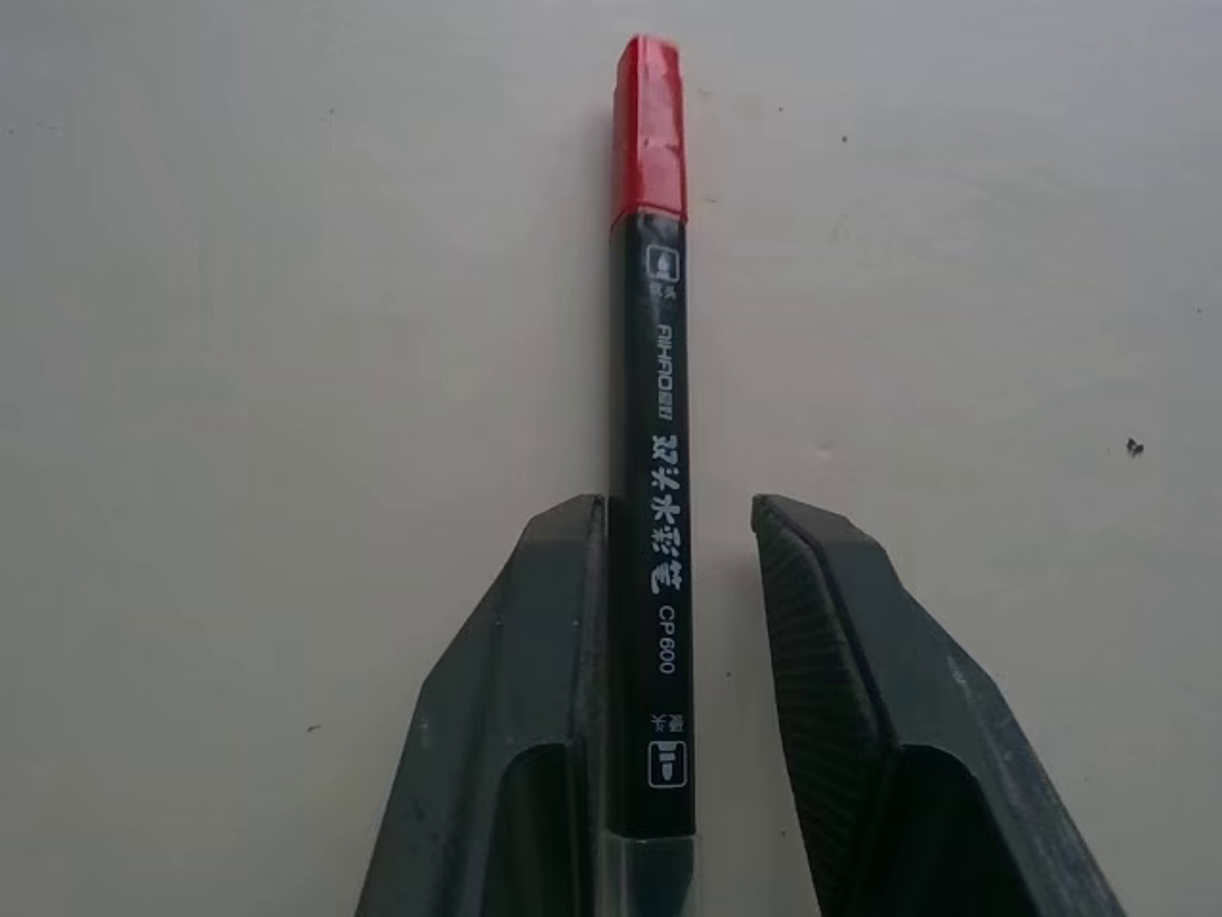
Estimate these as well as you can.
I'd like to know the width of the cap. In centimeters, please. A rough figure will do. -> 1 cm
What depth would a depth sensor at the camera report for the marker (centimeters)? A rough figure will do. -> 10 cm
